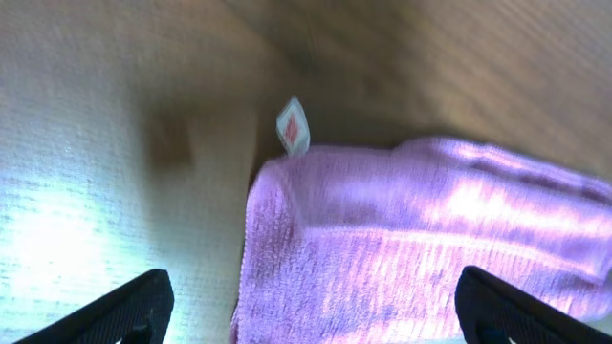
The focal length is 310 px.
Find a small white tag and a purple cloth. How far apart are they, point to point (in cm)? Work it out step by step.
Small white tag: pixel (292, 124), depth ≈ 15.1 cm
Purple cloth: pixel (373, 220), depth ≈ 15.9 cm
Gap across the image ≈ 6.3 cm
Depth gap = 15.9 - 15.1 = 0.8 cm
Total distance = √(gap across the image² + depth gap²) = √(6.3² + 0.8²) = 6.4 cm
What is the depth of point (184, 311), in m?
0.148
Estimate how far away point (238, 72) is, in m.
0.138
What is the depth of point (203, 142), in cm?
13.7
